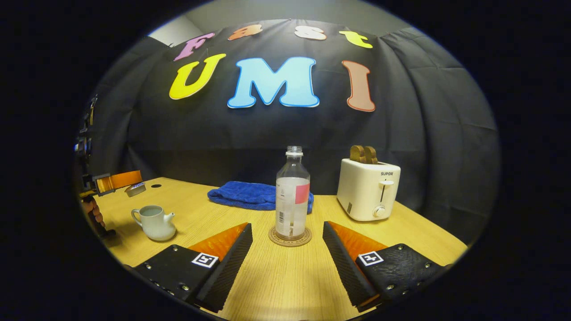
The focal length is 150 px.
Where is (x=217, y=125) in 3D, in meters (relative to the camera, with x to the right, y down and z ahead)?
(-0.283, -0.177, 0.508)

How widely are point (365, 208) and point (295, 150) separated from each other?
0.234m

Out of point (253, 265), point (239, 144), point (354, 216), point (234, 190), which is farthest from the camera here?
point (239, 144)

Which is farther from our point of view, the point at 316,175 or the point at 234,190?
the point at 316,175

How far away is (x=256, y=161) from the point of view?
530 mm

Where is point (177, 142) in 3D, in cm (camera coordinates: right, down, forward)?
(-52.7, -11.7, 52.5)

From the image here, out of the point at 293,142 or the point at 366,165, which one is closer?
the point at 366,165

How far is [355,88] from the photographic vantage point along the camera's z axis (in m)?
0.492

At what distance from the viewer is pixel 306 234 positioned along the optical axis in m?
0.260

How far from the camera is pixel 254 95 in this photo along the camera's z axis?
0.489 meters

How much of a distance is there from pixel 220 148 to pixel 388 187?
0.584 meters

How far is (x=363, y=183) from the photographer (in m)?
0.289

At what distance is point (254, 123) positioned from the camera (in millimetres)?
504

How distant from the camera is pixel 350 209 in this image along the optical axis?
1.079ft

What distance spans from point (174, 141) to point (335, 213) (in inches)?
29.79

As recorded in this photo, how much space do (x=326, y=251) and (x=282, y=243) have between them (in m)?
0.086

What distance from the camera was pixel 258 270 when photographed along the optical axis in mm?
155
